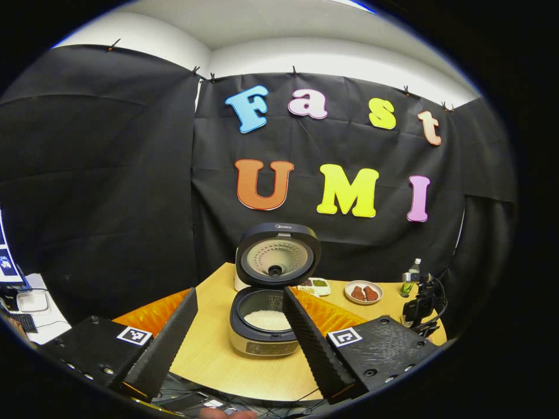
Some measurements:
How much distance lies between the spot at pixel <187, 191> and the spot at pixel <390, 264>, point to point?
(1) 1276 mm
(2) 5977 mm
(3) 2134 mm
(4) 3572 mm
(1)
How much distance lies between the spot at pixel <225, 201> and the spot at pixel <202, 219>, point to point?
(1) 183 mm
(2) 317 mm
(1)
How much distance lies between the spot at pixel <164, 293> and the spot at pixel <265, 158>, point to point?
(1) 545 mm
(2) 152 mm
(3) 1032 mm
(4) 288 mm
(3)
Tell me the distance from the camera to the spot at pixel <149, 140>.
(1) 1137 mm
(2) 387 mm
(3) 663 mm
(3)
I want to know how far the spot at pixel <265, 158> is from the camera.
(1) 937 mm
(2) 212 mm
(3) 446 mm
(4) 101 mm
(1)
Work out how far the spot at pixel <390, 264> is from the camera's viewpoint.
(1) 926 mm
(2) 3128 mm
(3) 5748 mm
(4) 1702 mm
(1)
